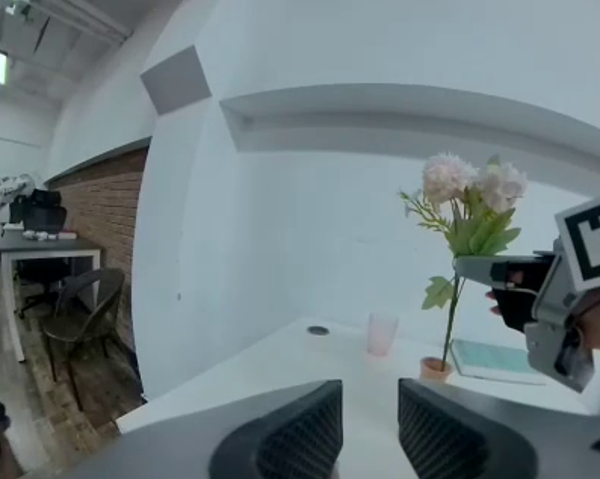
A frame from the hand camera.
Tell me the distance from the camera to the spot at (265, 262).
86.8 cm.
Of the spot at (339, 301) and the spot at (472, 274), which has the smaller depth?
The spot at (472, 274).
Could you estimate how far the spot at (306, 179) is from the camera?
80.6 cm.
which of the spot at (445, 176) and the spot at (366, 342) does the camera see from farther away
The spot at (366, 342).
